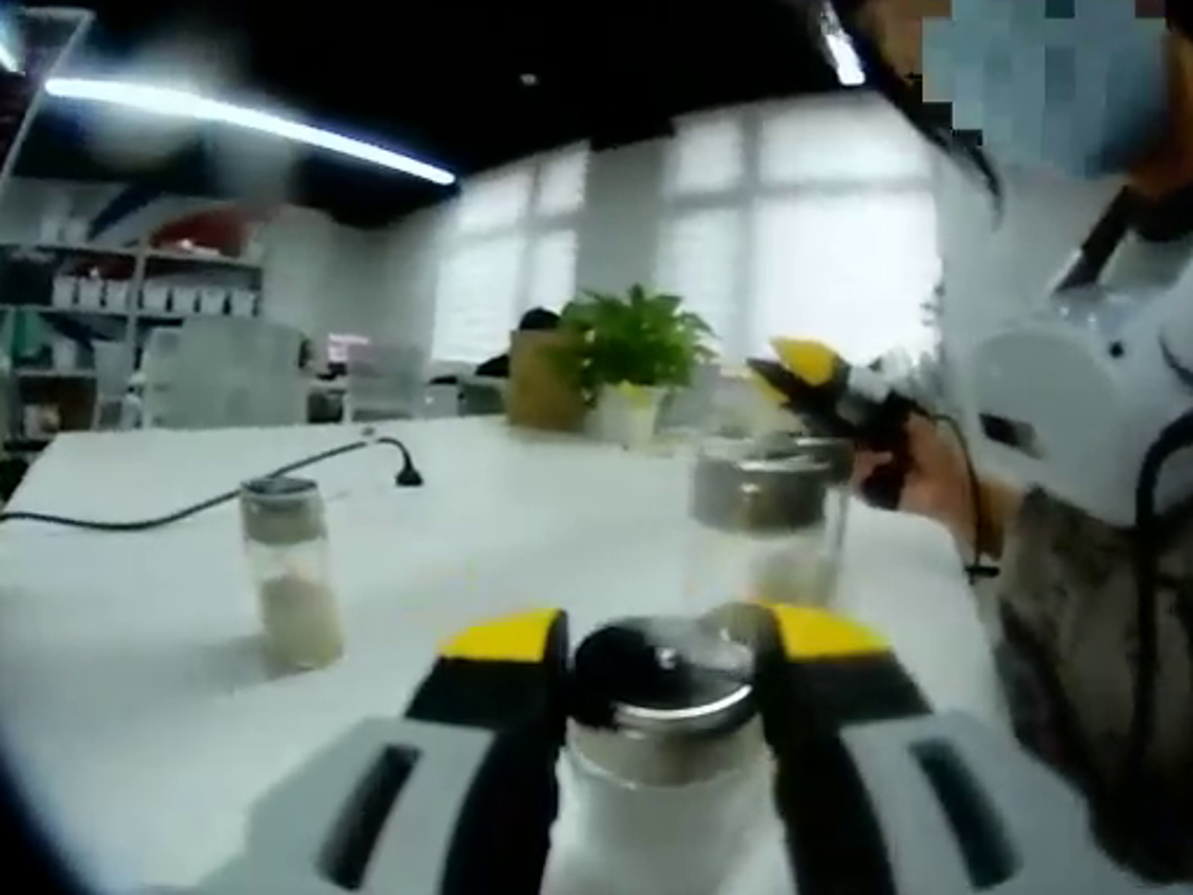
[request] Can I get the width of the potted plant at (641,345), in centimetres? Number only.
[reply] 32.7
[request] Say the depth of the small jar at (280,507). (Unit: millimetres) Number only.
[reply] 161
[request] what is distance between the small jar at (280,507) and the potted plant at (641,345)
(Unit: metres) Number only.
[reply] 0.954
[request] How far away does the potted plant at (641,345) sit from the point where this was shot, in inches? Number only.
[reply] 43.0
